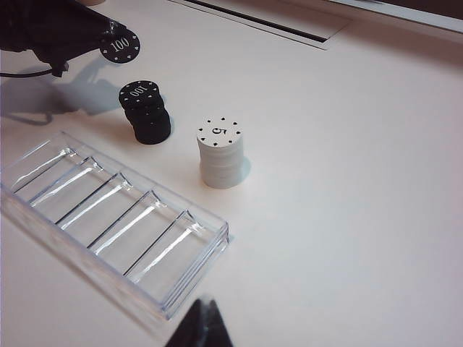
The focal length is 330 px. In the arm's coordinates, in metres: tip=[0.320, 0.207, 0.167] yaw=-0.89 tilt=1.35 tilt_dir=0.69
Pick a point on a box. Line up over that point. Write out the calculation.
Box: at (109, 217)
Where the gripper would land: below the picture
Error right in the picture ≈ -0.110 m
Error up in the picture ≈ 0.133 m
Picture right, in the arm's axes = (cos(yaw), sin(yaw)) = (cos(-0.89), sin(-0.89)) = (0.629, -0.777)
Picture up, in the arm's axes = (-sin(yaw), cos(yaw)) = (0.777, 0.629)
Move = error right × picture right + error up × picture up = -0.110 × (0.629, -0.777) + 0.133 × (0.777, 0.629) = (0.034, 0.169) m
Target = tip + move = (0.320, 0.207) + (0.034, 0.169) = (0.354, 0.376) m
Length of the move = √(0.034² + 0.169²) = 0.172 m
Lined up to begin with (within 0.02 m)? 0.172 ≥ 0.02, so no
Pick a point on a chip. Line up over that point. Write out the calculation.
Chip: at (121, 47)
Where the gripper would land: below the picture
Error right in the picture ≈ -0.113 m
Error up in the picture ≈ 0.273 m
Picture right, in the arm's axes = (cos(yaw), sin(yaw)) = (cos(-0.89), sin(-0.89)) = (0.629, -0.777)
Picture up, in the arm's axes = (-sin(yaw), cos(yaw)) = (0.777, 0.629)
Move = error right × picture right + error up × picture up = -0.113 × (0.629, -0.777) + 0.273 × (0.777, 0.629) = (0.141, 0.260) m
Target = tip + move = (0.320, 0.207) + (0.141, 0.260) = (0.461, 0.467) m
Length of the move = √(0.141² + 0.260²) = 0.296 m
Lined up to begin with (within 0.02 m)? 0.296 ≥ 0.02, so no
